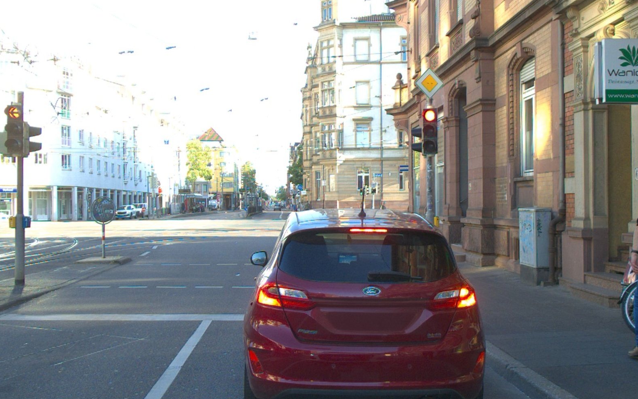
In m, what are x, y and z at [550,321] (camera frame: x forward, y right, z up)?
(7.97, 2.83, -1.42)

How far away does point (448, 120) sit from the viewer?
56.9 feet

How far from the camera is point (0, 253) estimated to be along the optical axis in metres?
20.6

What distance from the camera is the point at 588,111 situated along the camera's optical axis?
10121mm

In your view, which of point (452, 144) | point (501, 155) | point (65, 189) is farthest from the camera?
point (65, 189)

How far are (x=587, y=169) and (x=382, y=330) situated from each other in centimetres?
718

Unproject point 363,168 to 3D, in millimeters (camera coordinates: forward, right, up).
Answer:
(62943, 4320, 2812)

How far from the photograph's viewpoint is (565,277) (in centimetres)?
1074

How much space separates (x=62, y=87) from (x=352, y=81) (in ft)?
95.6

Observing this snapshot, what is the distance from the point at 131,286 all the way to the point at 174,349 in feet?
18.3

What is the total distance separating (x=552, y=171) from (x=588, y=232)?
1798mm

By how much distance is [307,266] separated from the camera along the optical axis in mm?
4271

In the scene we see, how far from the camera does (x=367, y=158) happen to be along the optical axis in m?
62.7

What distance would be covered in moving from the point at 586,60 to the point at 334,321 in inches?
308

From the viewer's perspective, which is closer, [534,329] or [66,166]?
[534,329]

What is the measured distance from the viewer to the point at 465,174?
1730 cm

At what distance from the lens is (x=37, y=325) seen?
827cm

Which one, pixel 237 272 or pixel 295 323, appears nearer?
pixel 295 323

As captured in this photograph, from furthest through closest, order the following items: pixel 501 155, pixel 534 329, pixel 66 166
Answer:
pixel 66 166 > pixel 501 155 > pixel 534 329

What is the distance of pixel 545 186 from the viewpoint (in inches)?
463

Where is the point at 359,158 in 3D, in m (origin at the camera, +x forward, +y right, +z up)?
(62.71, 3.89, 3.77)

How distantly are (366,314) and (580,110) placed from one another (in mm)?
7431

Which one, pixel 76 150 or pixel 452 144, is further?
pixel 76 150
